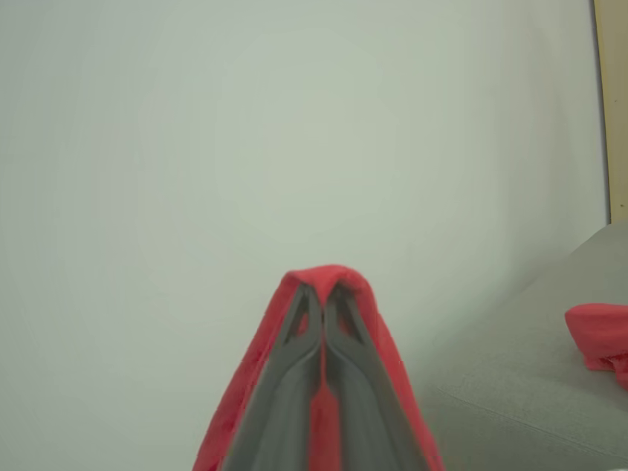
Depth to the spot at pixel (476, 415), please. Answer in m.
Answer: 0.519 metres.
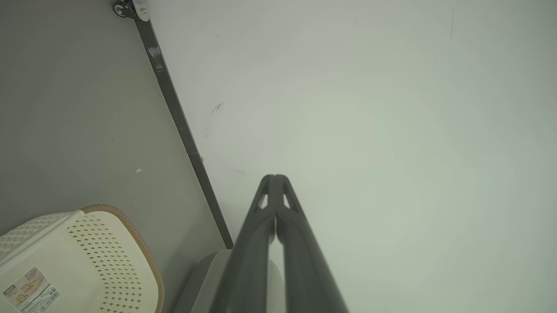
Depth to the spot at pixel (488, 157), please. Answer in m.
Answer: 0.640 metres.
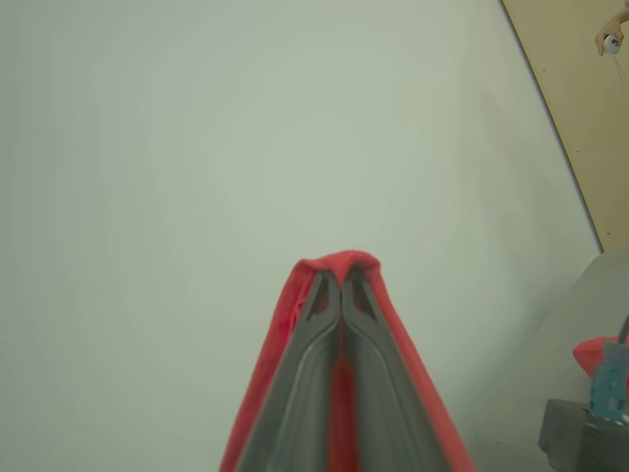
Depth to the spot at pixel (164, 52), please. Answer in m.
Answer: 0.642 metres.
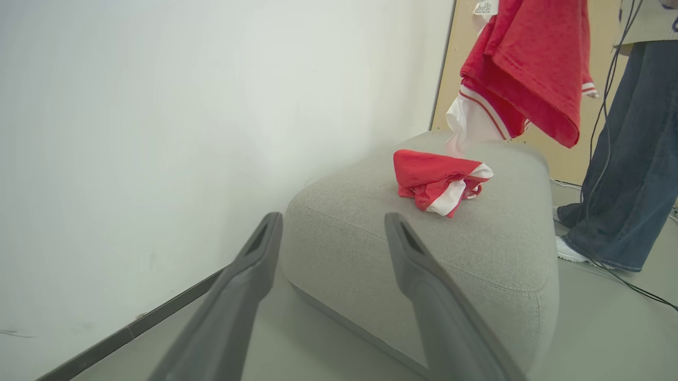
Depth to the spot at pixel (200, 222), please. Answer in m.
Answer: 0.717 metres.
